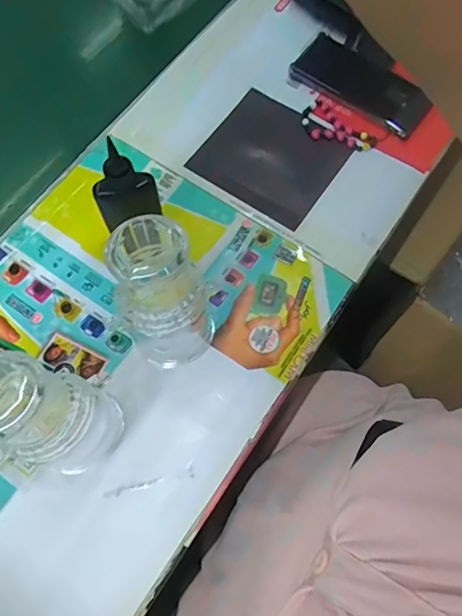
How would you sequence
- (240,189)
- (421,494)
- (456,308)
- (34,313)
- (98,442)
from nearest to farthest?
(421,494) < (98,442) < (34,313) < (240,189) < (456,308)

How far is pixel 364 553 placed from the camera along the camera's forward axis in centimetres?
26.5

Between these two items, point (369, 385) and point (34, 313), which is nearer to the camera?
point (34, 313)

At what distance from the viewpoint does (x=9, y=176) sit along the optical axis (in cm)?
90.3

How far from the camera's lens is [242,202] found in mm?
523

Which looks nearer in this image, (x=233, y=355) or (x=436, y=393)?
(x=233, y=355)

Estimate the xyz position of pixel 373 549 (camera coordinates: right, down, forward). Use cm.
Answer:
(8.0, 13.6, 26.2)

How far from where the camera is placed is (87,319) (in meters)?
0.474

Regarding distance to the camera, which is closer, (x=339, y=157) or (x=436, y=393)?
(x=339, y=157)

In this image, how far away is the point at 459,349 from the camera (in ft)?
1.969

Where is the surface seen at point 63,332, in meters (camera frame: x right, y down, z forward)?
(-0.164, 0.024, 0.468)

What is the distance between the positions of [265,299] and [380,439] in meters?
0.200

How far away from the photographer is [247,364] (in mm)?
461

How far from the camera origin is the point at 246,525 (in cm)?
44.5

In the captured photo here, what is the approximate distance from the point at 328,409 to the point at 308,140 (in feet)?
1.023

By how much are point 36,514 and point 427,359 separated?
19.62 inches

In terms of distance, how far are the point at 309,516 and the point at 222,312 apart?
20.6cm

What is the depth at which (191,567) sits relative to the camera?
1.648 feet

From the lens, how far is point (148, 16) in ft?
0.708

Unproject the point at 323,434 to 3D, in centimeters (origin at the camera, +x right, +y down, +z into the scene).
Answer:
(10.3, 14.1, 52.4)

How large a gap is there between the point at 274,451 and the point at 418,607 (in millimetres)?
298

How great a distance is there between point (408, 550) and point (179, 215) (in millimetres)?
386

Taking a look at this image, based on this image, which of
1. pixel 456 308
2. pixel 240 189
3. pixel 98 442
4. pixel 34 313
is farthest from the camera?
pixel 456 308
